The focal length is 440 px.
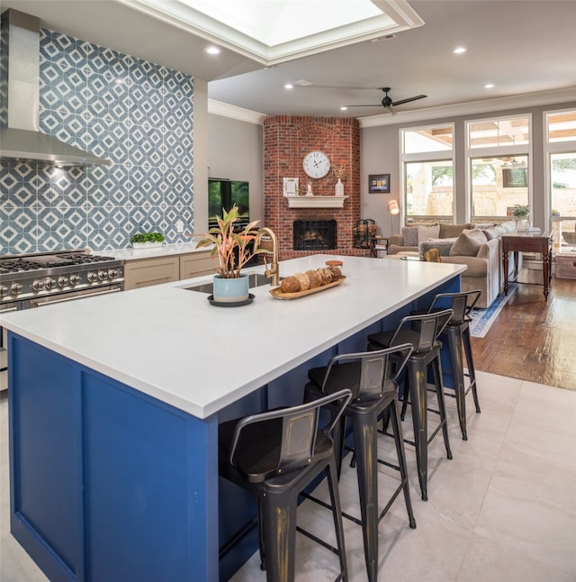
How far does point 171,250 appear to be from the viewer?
4211 millimetres

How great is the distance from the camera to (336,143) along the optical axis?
863 cm

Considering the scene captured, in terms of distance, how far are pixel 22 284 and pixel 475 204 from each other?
7793 mm

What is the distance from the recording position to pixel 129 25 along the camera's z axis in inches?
138

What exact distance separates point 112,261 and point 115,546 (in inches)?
102

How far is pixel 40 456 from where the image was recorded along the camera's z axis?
60.9 inches

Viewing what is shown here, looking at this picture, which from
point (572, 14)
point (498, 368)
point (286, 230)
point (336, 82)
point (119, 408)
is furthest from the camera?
point (286, 230)

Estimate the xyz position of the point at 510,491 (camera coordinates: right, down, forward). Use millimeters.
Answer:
(1001, 900, 1970)

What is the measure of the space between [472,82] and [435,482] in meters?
6.31

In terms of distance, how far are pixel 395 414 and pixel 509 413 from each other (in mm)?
1461

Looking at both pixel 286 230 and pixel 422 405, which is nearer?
pixel 422 405

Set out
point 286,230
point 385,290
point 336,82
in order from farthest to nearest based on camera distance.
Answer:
point 286,230, point 336,82, point 385,290

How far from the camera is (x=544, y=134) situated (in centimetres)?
750

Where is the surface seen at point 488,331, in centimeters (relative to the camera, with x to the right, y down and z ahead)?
(204, 42, 447)

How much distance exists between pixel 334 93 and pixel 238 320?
617 centimetres

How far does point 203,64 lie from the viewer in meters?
4.48

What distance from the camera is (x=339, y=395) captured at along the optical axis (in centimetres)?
118

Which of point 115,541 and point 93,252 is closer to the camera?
point 115,541

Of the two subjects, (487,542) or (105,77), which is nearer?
(487,542)

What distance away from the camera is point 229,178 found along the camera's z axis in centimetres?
779

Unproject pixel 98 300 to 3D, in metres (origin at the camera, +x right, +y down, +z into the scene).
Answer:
(-0.85, 0.04, 1.98)

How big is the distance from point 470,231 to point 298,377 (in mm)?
4550

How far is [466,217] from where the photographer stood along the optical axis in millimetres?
8344
